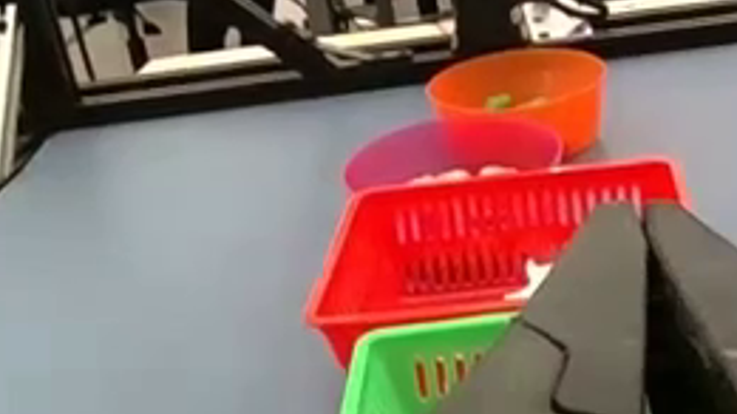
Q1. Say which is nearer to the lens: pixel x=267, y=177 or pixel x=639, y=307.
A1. pixel x=639, y=307

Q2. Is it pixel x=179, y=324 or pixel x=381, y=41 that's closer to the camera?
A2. pixel x=179, y=324

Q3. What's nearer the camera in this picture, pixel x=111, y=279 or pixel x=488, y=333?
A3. pixel x=488, y=333

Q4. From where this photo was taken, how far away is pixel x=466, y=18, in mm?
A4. 724 mm

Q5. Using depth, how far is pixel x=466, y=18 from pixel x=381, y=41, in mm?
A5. 116 mm

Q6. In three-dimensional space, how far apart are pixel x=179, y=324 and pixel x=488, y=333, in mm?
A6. 205 mm

